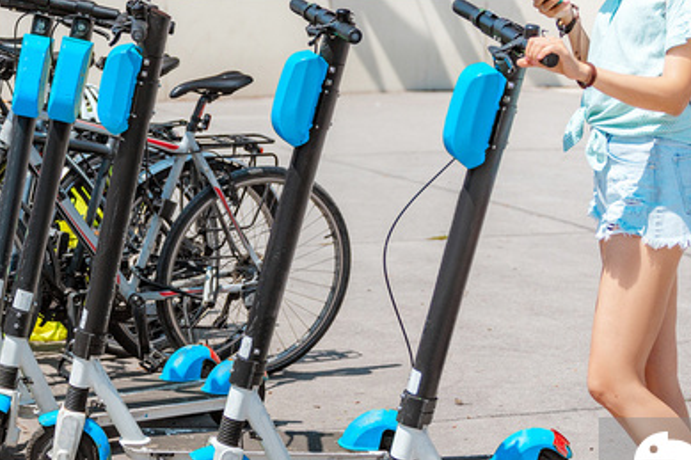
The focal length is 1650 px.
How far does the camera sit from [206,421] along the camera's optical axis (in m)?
5.15

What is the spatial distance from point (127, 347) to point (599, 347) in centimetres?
270

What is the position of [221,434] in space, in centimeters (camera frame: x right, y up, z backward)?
(-32, -53, -428)

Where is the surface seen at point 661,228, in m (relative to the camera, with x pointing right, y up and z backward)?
(0.73, 0.00, -3.83)

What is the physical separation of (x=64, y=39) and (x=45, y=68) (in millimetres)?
197

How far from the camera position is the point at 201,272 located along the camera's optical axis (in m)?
6.10

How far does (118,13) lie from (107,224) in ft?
2.16

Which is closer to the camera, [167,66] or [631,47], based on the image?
[631,47]

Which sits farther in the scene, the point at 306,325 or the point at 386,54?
the point at 386,54

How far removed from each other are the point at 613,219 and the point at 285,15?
521 inches

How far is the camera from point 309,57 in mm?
4165

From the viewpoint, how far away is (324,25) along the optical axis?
4.20 metres

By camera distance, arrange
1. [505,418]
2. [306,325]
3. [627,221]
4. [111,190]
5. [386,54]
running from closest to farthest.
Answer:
[627,221] → [111,190] → [505,418] → [306,325] → [386,54]

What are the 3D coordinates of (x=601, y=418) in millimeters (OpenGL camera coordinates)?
(859, -632, -5552)

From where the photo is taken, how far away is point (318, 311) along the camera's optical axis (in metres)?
6.93

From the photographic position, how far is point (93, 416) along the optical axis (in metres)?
4.89

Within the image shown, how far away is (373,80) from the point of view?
1738 centimetres

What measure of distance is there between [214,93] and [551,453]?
2227 millimetres

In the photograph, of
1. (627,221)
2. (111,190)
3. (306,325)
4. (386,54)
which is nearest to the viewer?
(627,221)

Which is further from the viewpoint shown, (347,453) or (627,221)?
(347,453)

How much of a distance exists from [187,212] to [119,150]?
4.54ft

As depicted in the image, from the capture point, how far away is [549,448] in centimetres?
453

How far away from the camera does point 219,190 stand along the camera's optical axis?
6.04m
